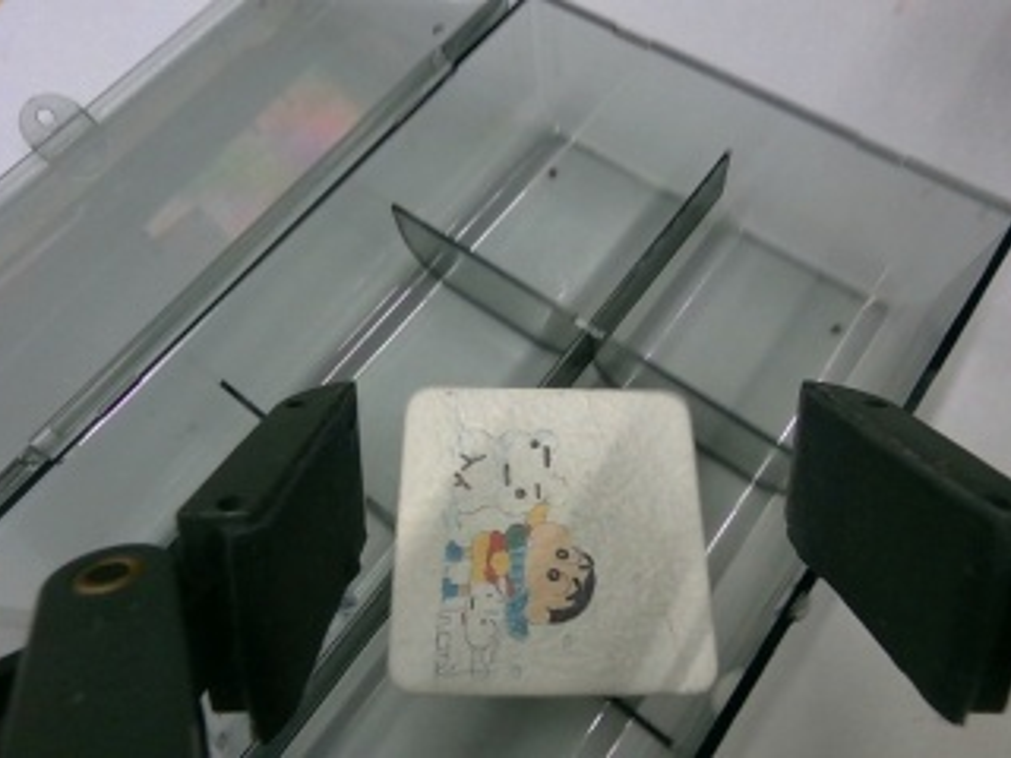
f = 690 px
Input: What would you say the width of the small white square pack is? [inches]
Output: I'd put it at 2.1 inches.
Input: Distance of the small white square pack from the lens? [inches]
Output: Around 4.7 inches.
